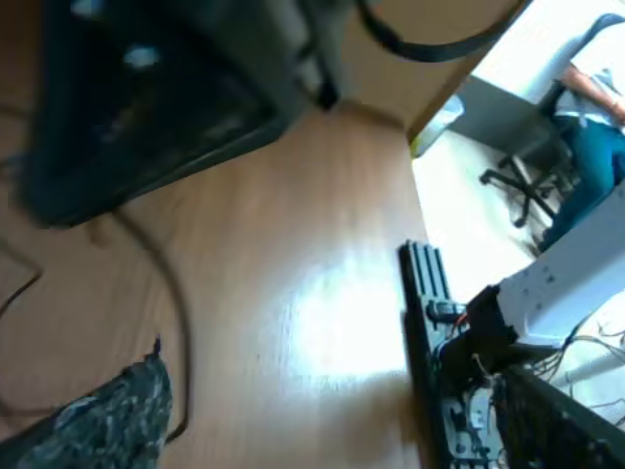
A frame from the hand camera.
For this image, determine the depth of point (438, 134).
2.472 m
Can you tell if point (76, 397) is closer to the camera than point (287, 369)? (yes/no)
Yes
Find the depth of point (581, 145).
1.930 m
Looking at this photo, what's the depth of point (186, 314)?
0.448 m
